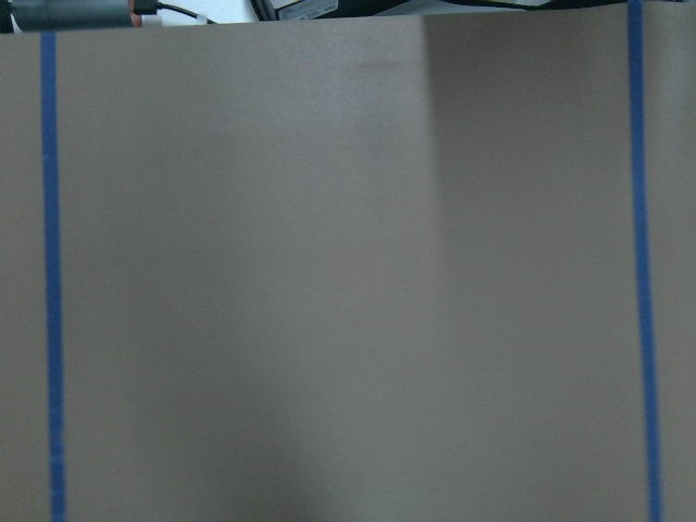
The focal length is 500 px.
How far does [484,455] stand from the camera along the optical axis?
1.110ft

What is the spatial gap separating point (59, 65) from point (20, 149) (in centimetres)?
6.2

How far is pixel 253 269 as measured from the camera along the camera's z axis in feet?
1.105

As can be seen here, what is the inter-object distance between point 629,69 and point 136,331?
0.385 meters

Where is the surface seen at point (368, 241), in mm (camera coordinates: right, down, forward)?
(13, -12, 341)

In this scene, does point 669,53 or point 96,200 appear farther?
point 669,53

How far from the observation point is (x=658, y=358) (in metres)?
0.347

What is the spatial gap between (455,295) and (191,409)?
0.191 meters

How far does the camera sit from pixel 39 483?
0.324 metres

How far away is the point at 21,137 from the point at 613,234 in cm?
40.7

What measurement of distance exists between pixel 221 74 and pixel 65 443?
0.264 m

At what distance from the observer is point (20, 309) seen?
12.93 inches

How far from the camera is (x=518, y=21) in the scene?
1.157 feet

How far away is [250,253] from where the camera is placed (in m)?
0.337

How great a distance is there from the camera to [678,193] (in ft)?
1.156

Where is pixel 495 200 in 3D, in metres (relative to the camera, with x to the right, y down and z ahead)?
(0.101, -0.040, 0.346)

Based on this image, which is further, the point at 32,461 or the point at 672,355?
the point at 672,355

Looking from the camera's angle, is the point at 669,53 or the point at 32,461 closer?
the point at 32,461

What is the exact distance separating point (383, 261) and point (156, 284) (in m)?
0.152

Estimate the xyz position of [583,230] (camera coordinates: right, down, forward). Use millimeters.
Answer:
(162, -20, 348)

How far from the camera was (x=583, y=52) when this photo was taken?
13.93 inches
